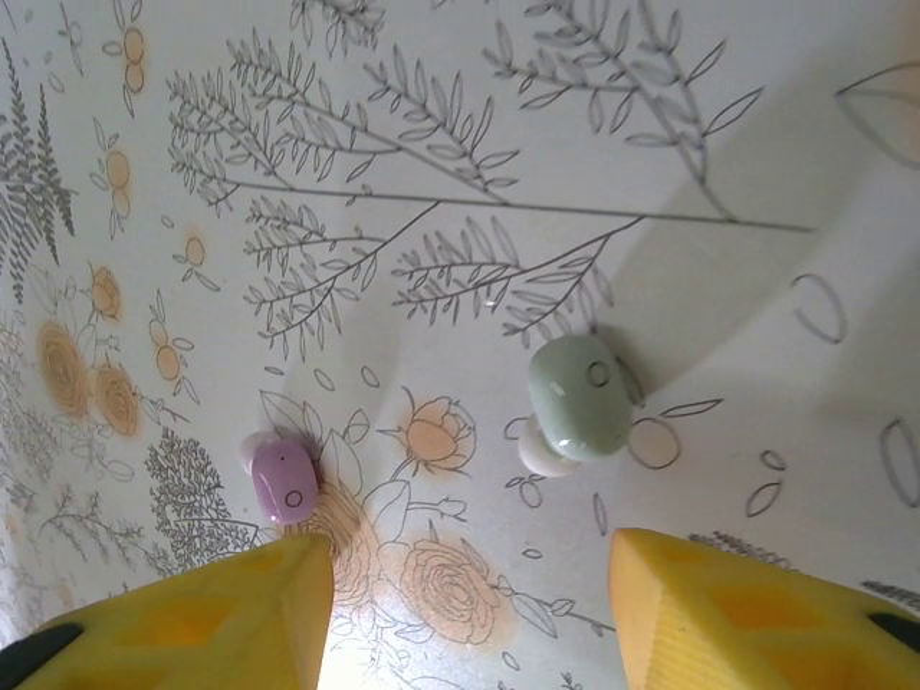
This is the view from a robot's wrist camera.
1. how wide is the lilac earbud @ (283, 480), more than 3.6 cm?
No
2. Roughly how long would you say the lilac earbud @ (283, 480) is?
Approximately 2.5 cm
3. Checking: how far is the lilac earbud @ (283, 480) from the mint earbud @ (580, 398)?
Approximately 8.4 cm
